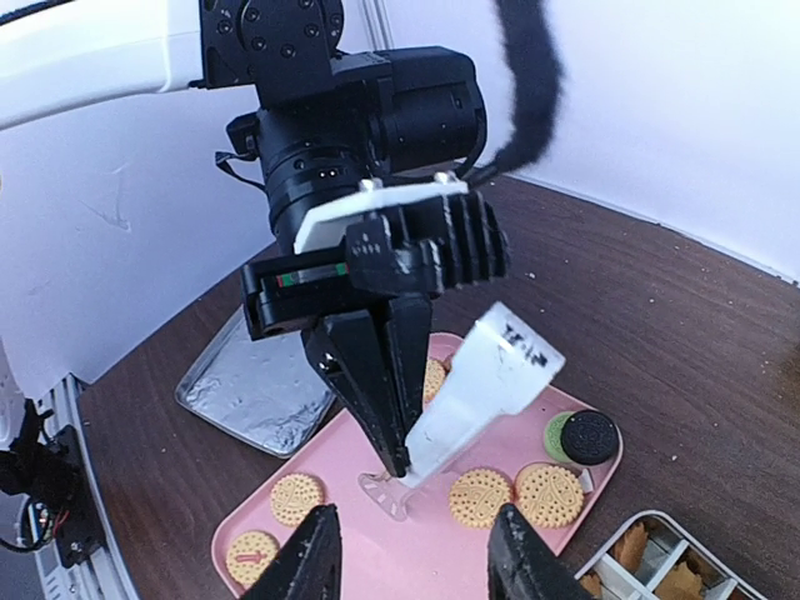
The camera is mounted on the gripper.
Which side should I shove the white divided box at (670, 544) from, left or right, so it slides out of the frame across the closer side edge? Left
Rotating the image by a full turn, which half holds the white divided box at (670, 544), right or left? Right
